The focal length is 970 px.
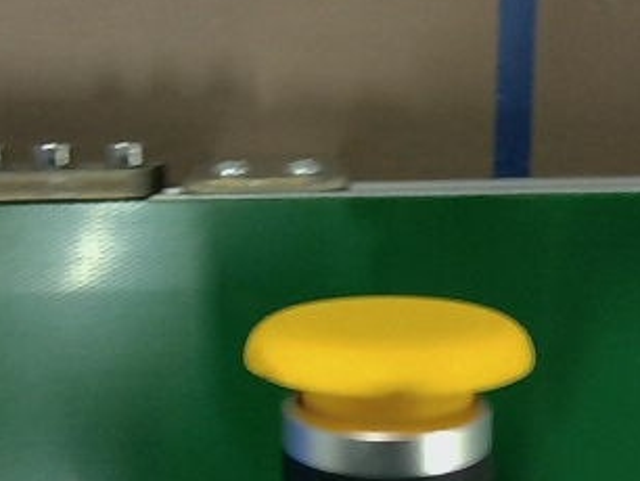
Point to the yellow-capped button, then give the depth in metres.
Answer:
(392, 350), 0.139 metres

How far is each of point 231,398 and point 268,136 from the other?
85 mm

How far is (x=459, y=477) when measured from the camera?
133mm

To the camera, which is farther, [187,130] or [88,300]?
[187,130]

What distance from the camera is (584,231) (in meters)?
0.20

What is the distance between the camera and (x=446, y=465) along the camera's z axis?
0.13m

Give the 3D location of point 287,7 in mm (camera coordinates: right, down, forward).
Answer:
(-8, -60, 255)

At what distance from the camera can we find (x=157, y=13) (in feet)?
0.84

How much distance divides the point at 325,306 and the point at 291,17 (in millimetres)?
121

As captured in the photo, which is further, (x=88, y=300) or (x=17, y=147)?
(x=17, y=147)

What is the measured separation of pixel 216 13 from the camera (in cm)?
25.5

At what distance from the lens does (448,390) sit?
13.6 cm

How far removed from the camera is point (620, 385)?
20.1cm

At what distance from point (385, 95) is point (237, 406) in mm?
99

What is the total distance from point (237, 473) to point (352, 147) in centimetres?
9.7

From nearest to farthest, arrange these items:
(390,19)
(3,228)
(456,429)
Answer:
(456,429) < (3,228) < (390,19)

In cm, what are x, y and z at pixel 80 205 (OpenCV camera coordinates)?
(-4.8, -0.7, 19.4)

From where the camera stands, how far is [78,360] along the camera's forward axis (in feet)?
0.65
